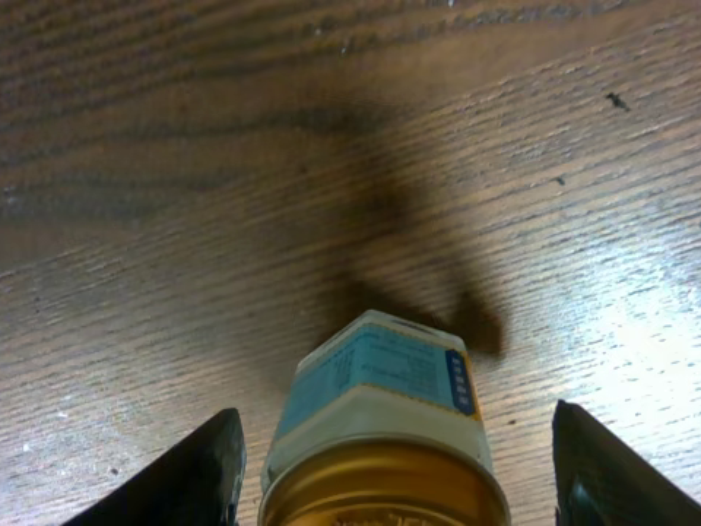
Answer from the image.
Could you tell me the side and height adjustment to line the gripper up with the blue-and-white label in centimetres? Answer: 0.1 right; 1.8 up
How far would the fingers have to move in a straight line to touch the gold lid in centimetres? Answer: 2.8
